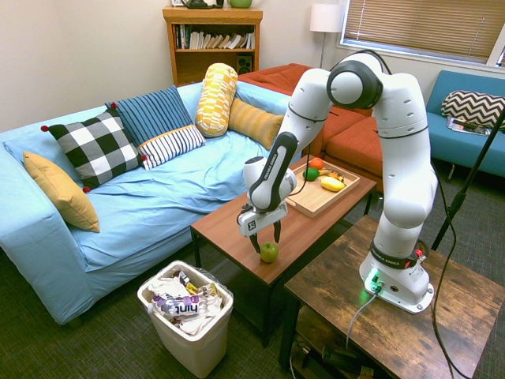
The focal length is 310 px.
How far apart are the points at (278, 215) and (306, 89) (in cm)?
48.8
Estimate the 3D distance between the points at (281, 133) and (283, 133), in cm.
1.3
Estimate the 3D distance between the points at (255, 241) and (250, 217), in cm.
10.2
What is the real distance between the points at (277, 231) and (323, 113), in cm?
50.3
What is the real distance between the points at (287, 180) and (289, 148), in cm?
15.2
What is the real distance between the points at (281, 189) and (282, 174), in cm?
6.1
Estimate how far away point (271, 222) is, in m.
1.122
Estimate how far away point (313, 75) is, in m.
0.781
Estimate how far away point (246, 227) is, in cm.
106.1
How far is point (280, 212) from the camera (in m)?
1.137
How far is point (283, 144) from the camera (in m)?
0.842
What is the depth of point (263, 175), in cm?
89.9
